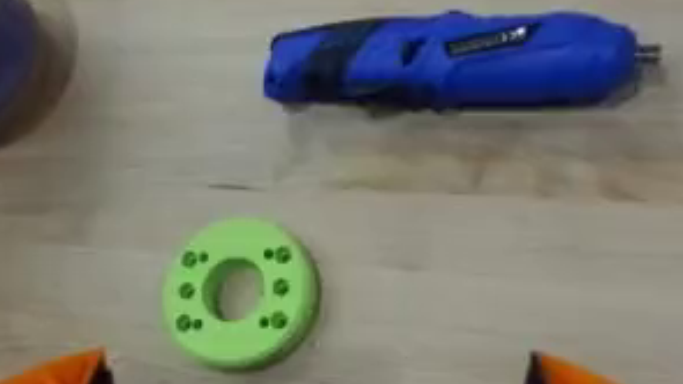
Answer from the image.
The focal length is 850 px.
What's the minimum gripper opening that fits around the screwdriver (cm)?
About 5.2cm, judging by the image.
What would the screwdriver measure tip to tip (cm)?
Around 20.6cm, longest side.
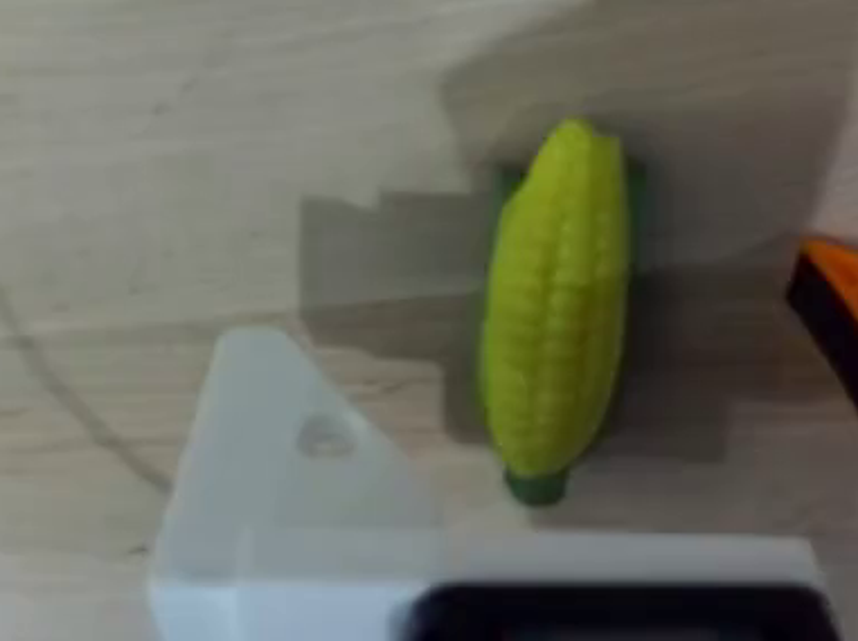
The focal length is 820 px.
What's the minimum gripper opening that fits around the small yellow-green toy corn vegetable (cm)?
About 3.2cm, judging by the image.
What would the small yellow-green toy corn vegetable measure tip to tip (cm)?
Around 9.6cm, longest side.
